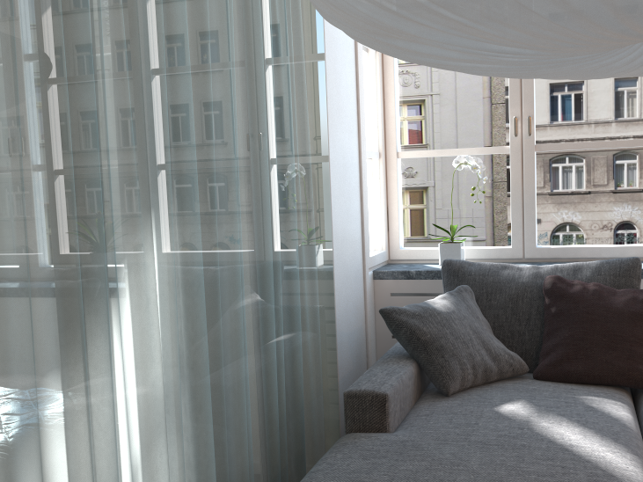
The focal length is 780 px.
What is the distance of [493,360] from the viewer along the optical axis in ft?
9.79

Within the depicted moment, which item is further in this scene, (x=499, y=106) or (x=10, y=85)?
(x=499, y=106)

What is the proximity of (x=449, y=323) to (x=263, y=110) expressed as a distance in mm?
1120

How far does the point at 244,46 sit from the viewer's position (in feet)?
7.74

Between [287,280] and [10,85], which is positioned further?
[287,280]

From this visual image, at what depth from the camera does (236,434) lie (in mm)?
2242

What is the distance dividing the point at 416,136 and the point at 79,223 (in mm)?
61487

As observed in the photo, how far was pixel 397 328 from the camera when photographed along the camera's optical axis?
297cm

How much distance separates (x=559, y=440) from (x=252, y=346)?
97 cm

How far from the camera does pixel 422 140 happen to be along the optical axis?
203ft

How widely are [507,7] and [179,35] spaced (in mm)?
1043

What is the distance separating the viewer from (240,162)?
231cm

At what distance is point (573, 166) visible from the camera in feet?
187

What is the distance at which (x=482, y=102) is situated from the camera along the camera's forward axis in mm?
59363

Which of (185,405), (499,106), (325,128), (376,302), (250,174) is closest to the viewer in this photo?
(185,405)

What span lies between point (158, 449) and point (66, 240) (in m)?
0.59

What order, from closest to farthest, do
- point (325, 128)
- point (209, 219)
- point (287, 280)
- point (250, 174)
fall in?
point (209, 219) < point (250, 174) < point (287, 280) < point (325, 128)

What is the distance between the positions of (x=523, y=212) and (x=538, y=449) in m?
1.82

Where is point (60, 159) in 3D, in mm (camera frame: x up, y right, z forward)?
(156, -502, 1512)

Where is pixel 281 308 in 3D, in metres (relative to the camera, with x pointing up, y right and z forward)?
(-0.23, -0.13, 2.61)

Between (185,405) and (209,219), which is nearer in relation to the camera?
(185,405)

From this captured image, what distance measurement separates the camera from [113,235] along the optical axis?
167cm

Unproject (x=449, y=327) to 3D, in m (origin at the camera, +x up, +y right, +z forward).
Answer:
(-0.33, 0.49, 2.97)
